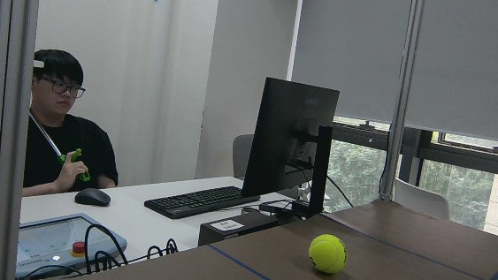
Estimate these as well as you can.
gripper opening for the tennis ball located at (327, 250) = 67 mm.
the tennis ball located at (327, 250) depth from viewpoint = 735 mm.
